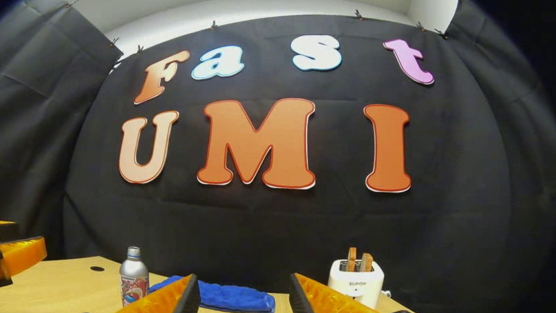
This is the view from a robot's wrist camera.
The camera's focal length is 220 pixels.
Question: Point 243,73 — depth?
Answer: 800 mm

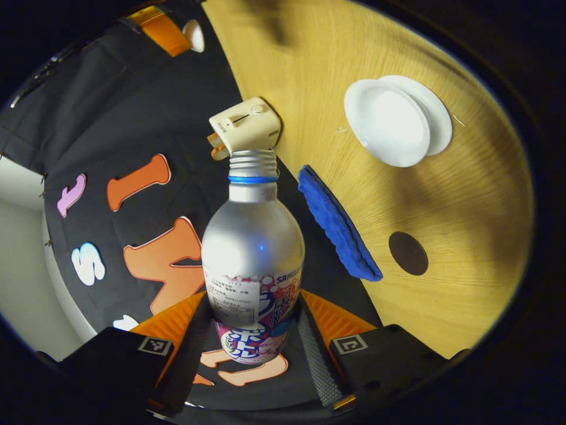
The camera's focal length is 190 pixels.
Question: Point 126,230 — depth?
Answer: 524 mm

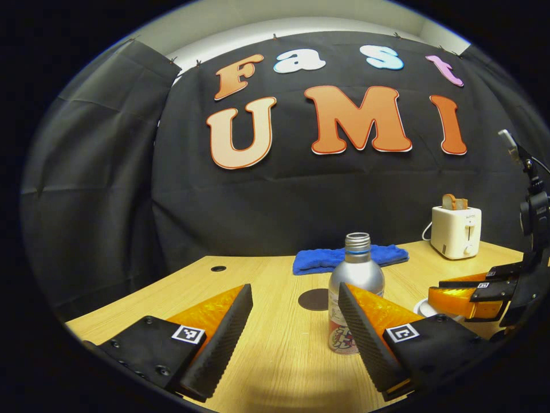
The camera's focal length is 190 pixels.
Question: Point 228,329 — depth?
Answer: 81 mm

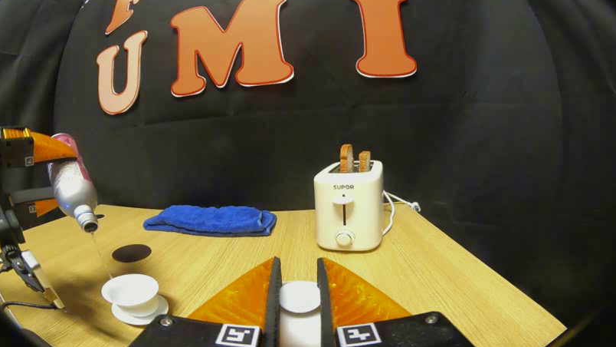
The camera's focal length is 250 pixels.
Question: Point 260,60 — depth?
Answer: 563 mm

